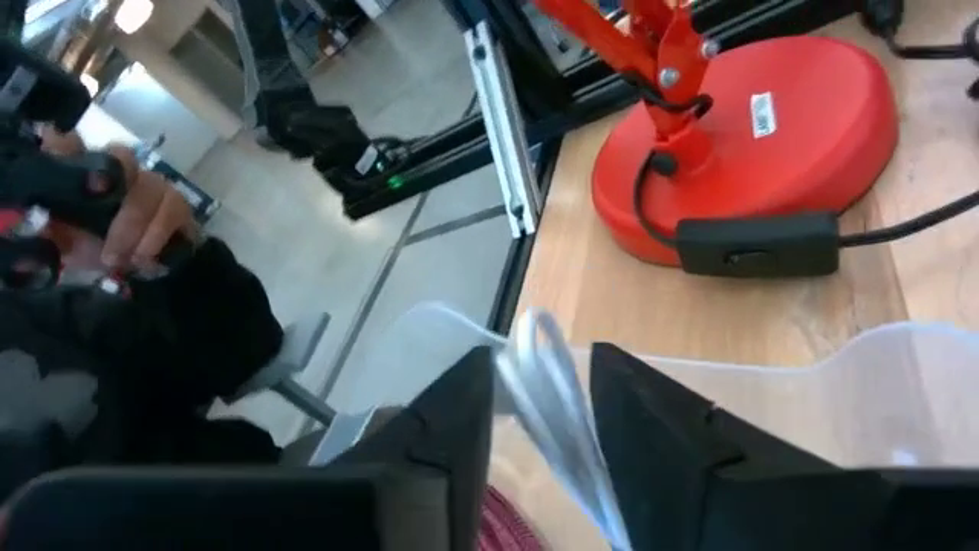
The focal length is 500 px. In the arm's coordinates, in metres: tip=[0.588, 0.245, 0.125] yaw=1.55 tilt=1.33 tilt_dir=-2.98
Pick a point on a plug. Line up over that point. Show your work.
Plug: at (884, 25)
Where the gripper would land: (719, 547)
Gap right in the picture ≈ 0.170 m
Gap up in the picture ≈ 0.202 m
Picture right, in the arm's axes = (cos(yaw), sin(yaw)) = (cos(1.55), sin(1.55)) = (0.021, 1.000)
Picture up, in the arm's axes = (-sin(yaw), cos(yaw)) = (-1.000, 0.021)
Move = gap right × picture right + gap up × picture up = 0.170 × (0.021, 1.000) + 0.202 × (-1.000, 0.021) = (-0.198, 0.174) m
Target = tip + move = (0.588, 0.245) + (-0.198, 0.174) = (0.390, 0.419) m
Distance to move = √((-0.198)² + 0.174²) = 0.264 m
Lined up already (within 0.02 m)? 0.264 ≥ 0.02, so no
